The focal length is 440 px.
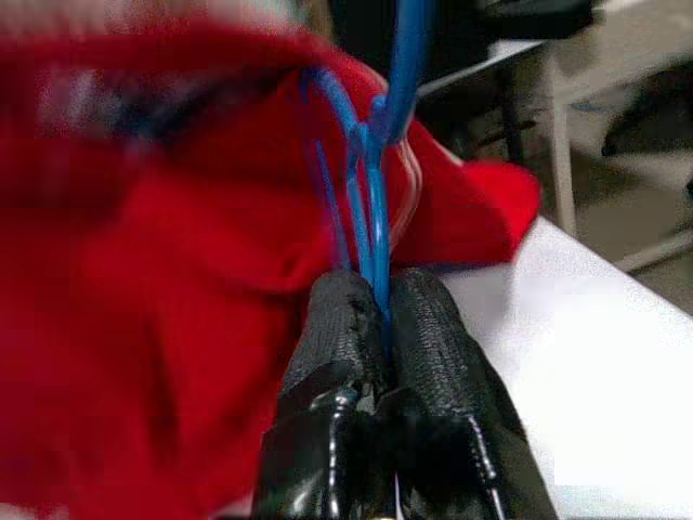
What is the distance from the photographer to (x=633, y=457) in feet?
0.585

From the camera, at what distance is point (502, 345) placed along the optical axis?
0.251 meters

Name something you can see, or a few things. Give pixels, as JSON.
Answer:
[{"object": "blue hanger", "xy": [374, 164]}]

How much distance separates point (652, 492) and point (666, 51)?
0.986 m

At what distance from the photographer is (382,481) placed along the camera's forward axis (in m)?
0.060

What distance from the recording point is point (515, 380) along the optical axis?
0.749 ft

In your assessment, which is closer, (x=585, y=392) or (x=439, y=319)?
(x=439, y=319)

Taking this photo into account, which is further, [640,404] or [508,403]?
[640,404]

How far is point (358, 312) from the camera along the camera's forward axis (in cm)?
7.4

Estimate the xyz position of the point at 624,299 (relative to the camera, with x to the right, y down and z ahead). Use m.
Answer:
(0.158, 0.026, 0.247)

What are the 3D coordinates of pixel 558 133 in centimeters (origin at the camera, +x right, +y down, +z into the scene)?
(44.3, -25.1, 91.1)

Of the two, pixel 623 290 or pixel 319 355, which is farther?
pixel 623 290

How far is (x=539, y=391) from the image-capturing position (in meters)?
0.218

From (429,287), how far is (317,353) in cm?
2.6

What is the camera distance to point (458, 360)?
0.064m

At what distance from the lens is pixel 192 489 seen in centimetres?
21.7

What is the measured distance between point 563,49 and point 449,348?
3.074ft

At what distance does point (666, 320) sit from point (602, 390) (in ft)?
0.188
